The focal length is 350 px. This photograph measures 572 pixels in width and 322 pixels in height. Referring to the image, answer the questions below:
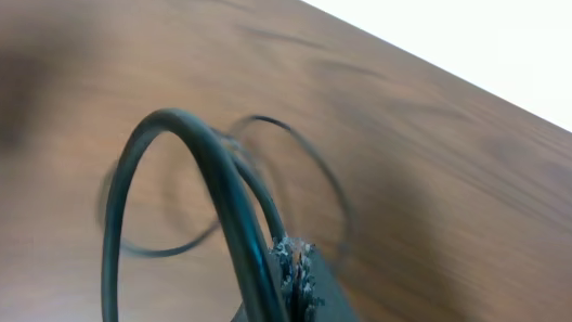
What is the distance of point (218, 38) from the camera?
43.1 cm

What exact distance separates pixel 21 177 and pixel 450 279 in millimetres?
415

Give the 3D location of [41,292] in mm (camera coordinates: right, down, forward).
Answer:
(-193, 103, 278)

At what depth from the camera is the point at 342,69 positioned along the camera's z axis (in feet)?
1.47

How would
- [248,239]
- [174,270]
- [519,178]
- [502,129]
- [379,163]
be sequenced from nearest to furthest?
[248,239] < [174,270] < [379,163] < [519,178] < [502,129]

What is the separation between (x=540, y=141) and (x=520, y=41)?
0.14 m

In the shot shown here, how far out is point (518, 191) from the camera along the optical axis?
41.4 cm

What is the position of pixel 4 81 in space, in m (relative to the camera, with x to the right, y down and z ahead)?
(-0.284, -0.080, 0.352)

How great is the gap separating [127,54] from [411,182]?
13.78 inches

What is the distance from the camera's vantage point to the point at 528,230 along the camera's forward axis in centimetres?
39.3

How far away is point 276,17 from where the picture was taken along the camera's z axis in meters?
0.47

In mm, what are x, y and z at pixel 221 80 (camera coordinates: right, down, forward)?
(-74, -92, 403)

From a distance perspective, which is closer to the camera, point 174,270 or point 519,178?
point 174,270

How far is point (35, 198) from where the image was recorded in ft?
1.01

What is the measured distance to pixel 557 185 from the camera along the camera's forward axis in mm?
430

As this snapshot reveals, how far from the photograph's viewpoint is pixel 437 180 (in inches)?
15.71

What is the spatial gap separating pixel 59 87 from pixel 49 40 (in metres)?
0.07

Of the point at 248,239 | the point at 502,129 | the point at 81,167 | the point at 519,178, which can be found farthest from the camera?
the point at 502,129

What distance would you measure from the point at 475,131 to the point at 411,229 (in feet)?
0.57

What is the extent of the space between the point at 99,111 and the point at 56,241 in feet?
0.44

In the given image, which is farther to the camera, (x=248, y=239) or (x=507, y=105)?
(x=507, y=105)

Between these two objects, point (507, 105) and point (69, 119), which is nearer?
point (69, 119)

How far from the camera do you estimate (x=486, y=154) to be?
16.97 inches
